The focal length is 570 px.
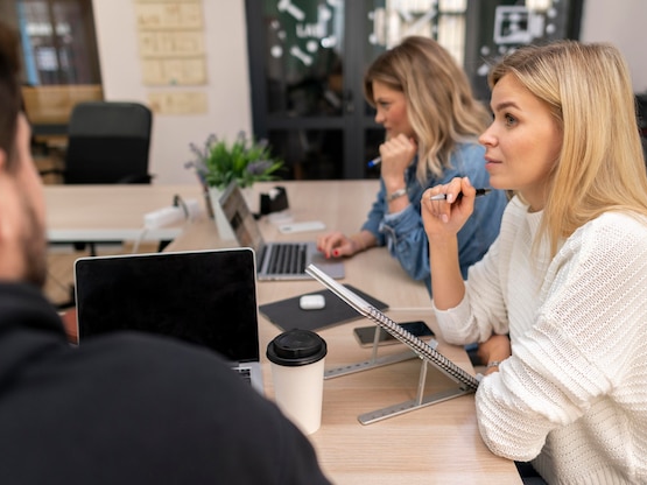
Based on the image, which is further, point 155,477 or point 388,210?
point 388,210

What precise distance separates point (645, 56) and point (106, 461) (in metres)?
3.91

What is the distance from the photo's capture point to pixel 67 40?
4006mm

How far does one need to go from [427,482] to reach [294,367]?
9.9 inches

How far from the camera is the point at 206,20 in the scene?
3.88 meters

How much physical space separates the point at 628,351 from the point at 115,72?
3878 millimetres

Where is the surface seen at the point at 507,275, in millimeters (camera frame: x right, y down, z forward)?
(393, 71, 1217)

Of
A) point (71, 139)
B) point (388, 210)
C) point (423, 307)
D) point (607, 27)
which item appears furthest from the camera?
point (607, 27)

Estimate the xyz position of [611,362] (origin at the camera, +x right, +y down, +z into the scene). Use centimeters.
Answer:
(43, 18, 85)

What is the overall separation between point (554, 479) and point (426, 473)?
34 centimetres

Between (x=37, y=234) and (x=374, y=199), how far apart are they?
209 centimetres

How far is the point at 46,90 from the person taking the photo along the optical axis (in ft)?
13.4

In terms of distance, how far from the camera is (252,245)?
5.71ft

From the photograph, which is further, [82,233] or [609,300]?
[82,233]

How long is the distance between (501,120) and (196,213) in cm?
139

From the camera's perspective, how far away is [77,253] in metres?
3.84

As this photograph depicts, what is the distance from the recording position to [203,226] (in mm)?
2083

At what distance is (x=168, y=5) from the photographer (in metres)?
3.82

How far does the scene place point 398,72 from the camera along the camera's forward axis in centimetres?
174

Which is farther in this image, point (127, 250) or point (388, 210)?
point (127, 250)

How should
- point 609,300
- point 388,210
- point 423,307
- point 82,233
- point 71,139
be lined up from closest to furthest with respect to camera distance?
point 609,300 → point 423,307 → point 388,210 → point 82,233 → point 71,139

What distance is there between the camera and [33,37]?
157 inches

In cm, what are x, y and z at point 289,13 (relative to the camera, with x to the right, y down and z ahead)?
(-23, -157, 395)
